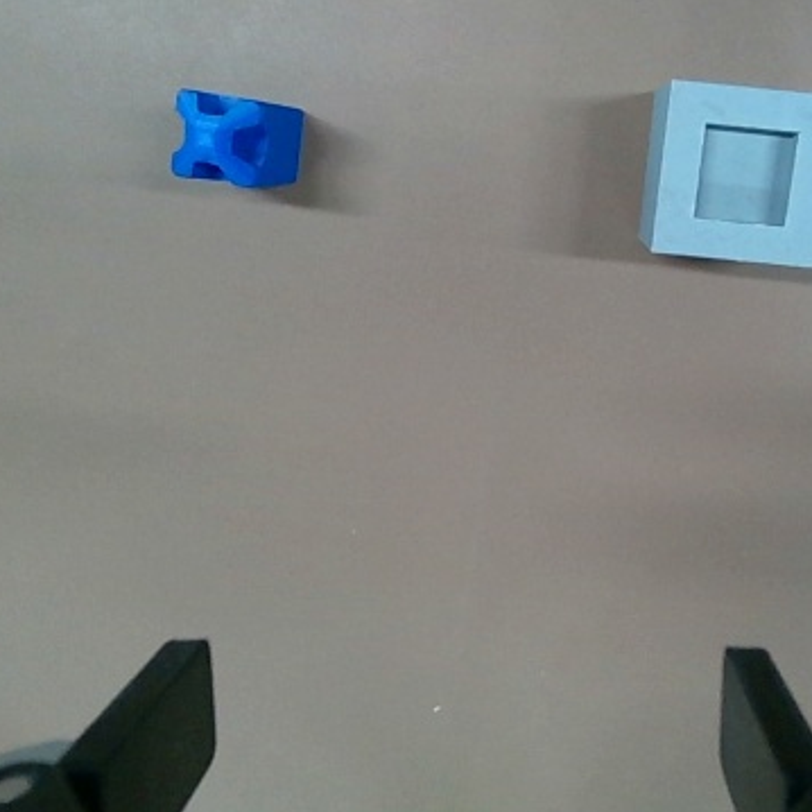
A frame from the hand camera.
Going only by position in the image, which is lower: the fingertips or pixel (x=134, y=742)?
In the image, pixel (x=134, y=742) appears lower than the fingertips.
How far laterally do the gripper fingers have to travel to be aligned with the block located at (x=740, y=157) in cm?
For the block located at (x=740, y=157): 11.7 cm right.
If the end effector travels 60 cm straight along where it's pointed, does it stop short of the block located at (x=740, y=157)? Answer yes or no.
no
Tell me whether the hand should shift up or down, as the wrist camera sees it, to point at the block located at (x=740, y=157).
Up, toward the block located at (x=740, y=157).
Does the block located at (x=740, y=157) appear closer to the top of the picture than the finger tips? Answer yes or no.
Yes.
